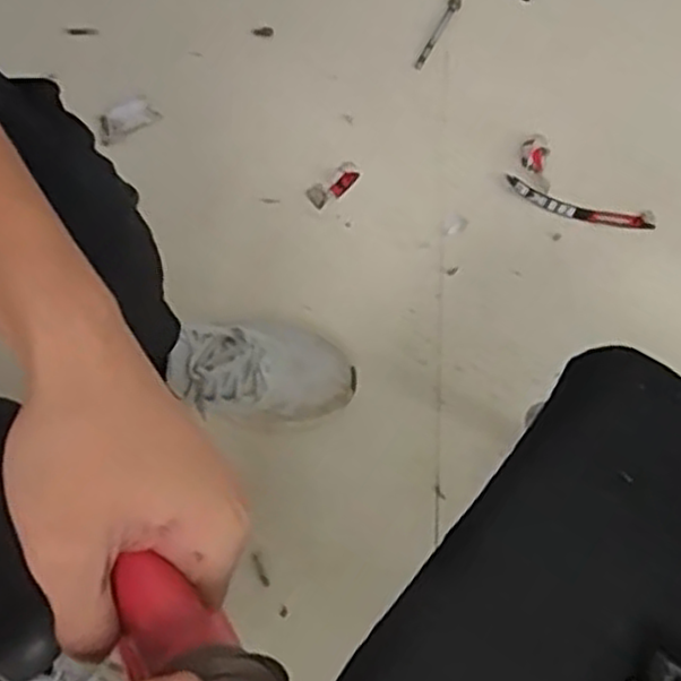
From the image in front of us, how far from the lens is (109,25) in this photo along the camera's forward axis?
95.7 centimetres

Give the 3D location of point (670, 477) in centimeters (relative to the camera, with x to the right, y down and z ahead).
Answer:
(16.0, 6.6, 39.8)

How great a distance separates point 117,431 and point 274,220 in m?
0.658

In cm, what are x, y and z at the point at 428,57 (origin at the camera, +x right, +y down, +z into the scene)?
(10.3, -33.1, 94.2)

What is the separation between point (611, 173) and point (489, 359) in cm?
25.9

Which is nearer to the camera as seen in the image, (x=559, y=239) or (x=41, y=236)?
(x=41, y=236)

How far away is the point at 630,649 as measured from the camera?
0.385 m

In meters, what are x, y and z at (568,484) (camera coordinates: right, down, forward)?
(0.113, 0.071, 0.407)

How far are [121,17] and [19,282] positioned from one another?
77.5cm

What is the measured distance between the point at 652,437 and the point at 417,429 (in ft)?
1.544

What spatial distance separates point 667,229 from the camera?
0.906 m

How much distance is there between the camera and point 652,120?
950 millimetres

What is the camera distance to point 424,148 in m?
0.924

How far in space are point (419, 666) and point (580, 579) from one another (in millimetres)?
86

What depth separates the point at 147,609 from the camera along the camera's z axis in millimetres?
281

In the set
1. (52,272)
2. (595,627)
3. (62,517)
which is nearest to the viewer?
(62,517)

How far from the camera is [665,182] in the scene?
3.024ft

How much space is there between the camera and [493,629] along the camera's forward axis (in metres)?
0.389

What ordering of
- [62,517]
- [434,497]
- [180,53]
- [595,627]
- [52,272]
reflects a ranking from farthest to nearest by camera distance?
[180,53]
[434,497]
[595,627]
[52,272]
[62,517]

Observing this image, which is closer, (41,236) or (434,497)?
(41,236)

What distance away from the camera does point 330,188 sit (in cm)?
91.0

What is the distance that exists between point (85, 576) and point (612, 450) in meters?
0.258

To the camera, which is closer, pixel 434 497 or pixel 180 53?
pixel 434 497
